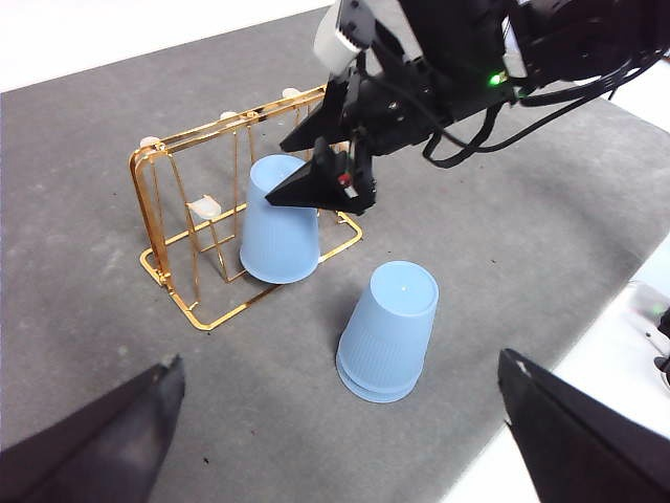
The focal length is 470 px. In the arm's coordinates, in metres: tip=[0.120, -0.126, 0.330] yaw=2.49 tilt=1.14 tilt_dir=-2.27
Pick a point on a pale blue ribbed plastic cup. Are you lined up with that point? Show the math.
Pale blue ribbed plastic cup: at (280, 219)
Spot straight below the gripper: below the picture
Offset right in the picture: about -0.040 m
Offset up in the picture: about 0.255 m
Picture right, in the arm's axes = (cos(yaw), sin(yaw)) = (cos(2.49), sin(2.49)) = (-0.795, 0.606)
Picture up, in the arm's axes = (-sin(yaw), cos(yaw)) = (-0.606, -0.795)
Move = offset right * picture right + offset up * picture up = -0.040 * (-0.795, 0.606) + 0.255 * (-0.606, -0.795) = (-0.123, -0.227) m
Goal = tip + move = (0.120, -0.126) + (-0.123, -0.227) = (-0.003, -0.353) m
Length of the move = sqrt((-0.123)^2 + (-0.227)^2) = 0.258 m
Lined up (within 0.02 m)? 0.258 >= 0.02, so no
